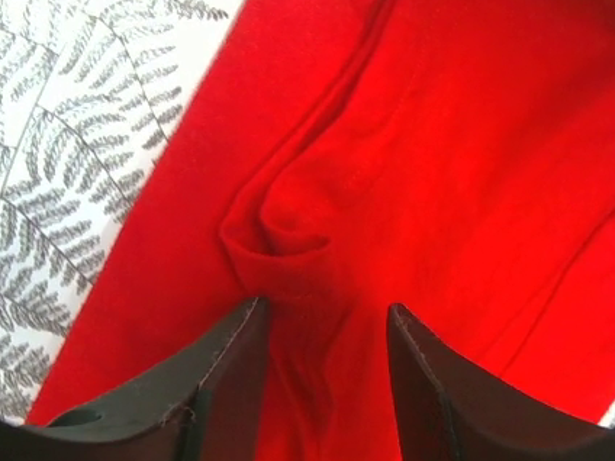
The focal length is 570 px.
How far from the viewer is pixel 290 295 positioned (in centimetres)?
15.9

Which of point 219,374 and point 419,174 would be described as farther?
point 419,174

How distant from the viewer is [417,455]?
0.318 feet

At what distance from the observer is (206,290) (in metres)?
0.157

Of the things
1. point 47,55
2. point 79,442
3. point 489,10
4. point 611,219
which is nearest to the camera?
point 79,442

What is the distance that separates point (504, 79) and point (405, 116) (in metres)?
0.035

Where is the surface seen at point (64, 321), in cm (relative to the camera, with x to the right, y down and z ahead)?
(-6.5, 2.4, 15.3)

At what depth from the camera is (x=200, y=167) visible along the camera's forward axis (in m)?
0.150

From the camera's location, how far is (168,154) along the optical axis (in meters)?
0.148

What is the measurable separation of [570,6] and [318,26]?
0.259 feet

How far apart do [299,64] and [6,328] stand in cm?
10.2

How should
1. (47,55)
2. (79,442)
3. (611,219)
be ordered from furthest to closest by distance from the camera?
(611,219)
(47,55)
(79,442)

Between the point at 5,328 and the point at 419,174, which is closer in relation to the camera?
the point at 5,328

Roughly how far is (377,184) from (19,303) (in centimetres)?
10.0

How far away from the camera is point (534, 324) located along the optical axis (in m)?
0.198

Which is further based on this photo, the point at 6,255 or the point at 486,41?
the point at 486,41

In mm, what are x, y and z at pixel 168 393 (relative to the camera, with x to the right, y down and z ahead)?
(-21, 24, 85)

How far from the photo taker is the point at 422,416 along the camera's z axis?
9.0 cm

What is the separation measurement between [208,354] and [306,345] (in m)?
0.064

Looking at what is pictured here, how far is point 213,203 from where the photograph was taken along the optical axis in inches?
6.01

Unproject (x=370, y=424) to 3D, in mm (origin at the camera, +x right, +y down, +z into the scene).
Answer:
(20, 60, 174)

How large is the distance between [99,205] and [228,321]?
0.050m

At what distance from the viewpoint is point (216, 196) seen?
153 mm
